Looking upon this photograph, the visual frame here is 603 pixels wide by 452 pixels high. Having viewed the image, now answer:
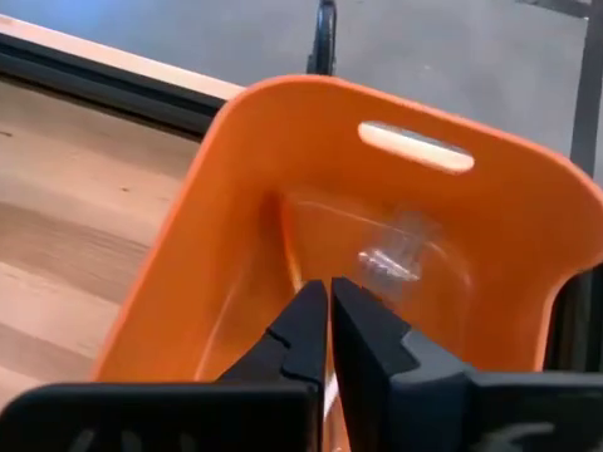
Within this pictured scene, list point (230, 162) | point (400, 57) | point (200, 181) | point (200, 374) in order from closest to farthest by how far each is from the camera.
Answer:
point (200, 181)
point (230, 162)
point (200, 374)
point (400, 57)

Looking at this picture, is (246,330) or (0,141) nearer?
(246,330)

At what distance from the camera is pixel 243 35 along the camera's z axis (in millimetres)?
1246

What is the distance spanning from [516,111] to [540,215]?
1199 millimetres

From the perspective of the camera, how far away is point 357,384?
76mm

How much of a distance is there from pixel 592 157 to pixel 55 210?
144.3 cm

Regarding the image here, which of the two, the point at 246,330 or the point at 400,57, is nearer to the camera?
the point at 246,330

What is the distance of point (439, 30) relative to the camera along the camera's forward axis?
1287mm

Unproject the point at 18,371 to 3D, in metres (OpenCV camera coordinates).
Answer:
(-0.136, 0.070, 0.189)

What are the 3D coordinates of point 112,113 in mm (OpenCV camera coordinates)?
(-112, -66, 236)

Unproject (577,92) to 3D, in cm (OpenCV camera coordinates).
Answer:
(86.7, -42.1, 130.4)

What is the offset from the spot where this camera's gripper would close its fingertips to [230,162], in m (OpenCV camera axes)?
(-0.036, -0.045, 0.056)

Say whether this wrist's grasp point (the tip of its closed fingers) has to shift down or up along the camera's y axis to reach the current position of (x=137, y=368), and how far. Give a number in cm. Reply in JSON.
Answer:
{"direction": "down", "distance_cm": 3.1}

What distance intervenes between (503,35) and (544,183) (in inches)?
56.15

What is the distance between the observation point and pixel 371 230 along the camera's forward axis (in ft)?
0.720

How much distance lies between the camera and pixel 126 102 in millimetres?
226

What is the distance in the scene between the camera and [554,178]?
0.157 meters

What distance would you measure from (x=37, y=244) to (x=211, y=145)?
0.132 meters

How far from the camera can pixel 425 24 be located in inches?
50.52

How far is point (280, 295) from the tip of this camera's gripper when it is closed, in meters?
0.101

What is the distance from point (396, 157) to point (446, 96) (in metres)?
1.123

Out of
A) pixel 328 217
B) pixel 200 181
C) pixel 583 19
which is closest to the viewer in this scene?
pixel 200 181

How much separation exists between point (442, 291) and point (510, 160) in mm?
78

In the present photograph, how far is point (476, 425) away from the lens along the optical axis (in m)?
0.038

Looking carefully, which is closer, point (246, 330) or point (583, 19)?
point (246, 330)

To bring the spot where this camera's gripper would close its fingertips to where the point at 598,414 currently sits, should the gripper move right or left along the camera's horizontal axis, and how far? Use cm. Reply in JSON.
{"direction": "right", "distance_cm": 1.9}

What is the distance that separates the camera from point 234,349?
0.644 feet
